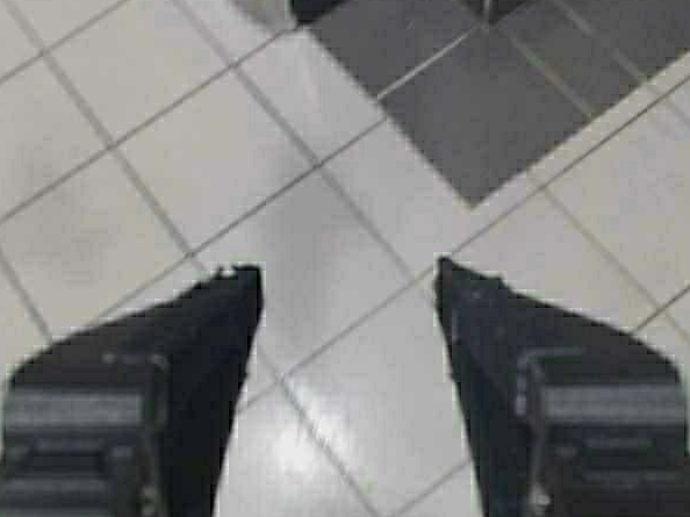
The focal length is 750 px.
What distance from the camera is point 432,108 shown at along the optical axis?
1.304 meters

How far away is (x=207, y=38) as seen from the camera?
138.3 cm

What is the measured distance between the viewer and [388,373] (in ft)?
3.835

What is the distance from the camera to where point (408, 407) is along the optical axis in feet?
3.788

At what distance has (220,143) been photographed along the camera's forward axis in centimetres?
133.4

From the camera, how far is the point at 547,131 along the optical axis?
1.272 meters

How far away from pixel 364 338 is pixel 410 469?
212 mm

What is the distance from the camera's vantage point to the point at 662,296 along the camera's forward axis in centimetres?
116.5

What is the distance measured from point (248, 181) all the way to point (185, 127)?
0.168m

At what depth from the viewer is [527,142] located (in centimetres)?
126.9

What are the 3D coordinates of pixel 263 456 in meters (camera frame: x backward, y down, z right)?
(-1.161, 0.303, -0.125)

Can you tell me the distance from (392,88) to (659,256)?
1.758ft

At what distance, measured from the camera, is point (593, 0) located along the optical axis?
1347 mm

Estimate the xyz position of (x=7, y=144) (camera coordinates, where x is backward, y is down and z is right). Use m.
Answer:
(-1.375, -0.208, -0.615)

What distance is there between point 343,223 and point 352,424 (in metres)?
0.329

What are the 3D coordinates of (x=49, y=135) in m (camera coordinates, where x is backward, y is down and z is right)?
(-1.369, -0.225, -0.538)

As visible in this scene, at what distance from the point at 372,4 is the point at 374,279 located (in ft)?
1.748

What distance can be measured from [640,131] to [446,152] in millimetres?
336
